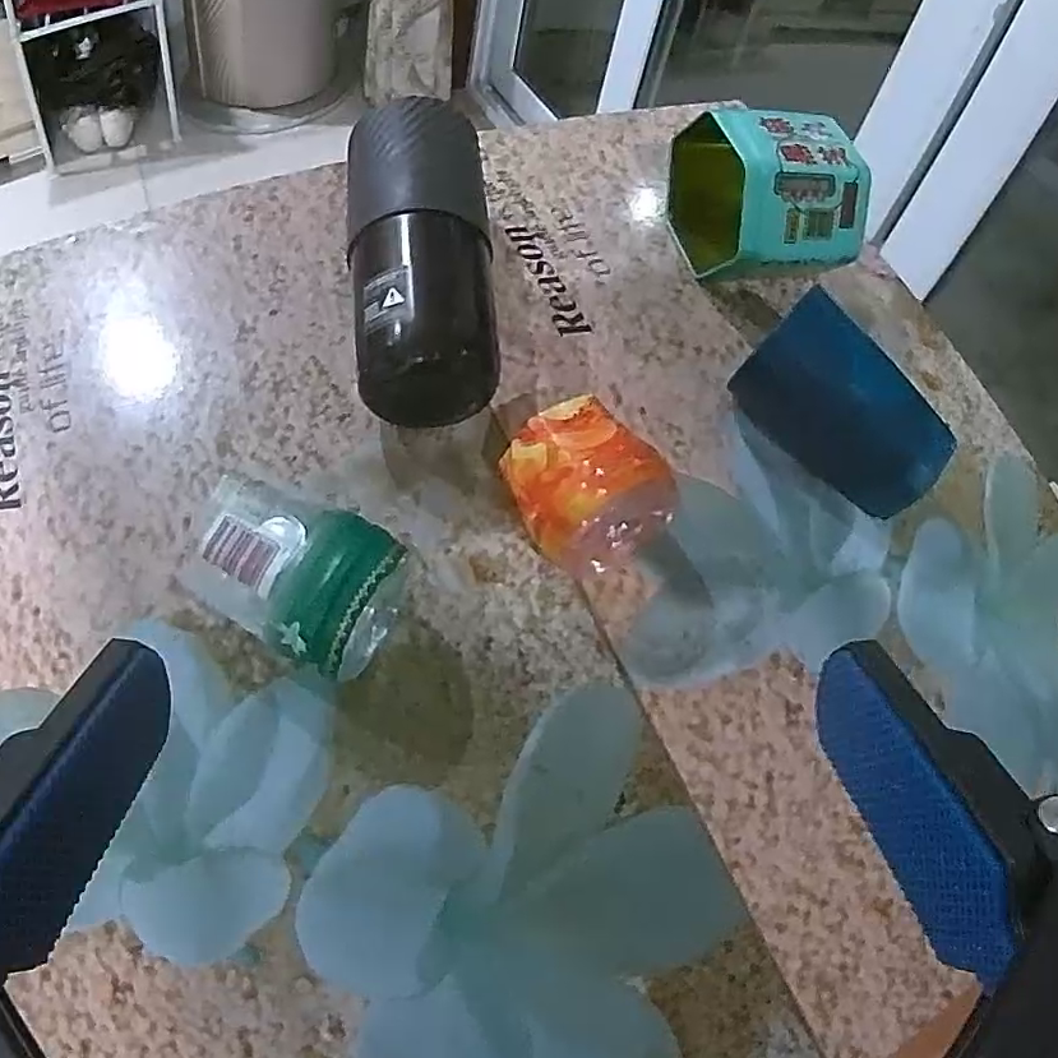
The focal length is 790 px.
Give me the width of the black cylinder seen at (x=428, y=356), please. In cm, please. Leave out the unit. -> 6.7
Which one's nearer, the black cylinder seen at (x=428, y=356) or the teal box seen at (x=761, y=189)? -> black cylinder
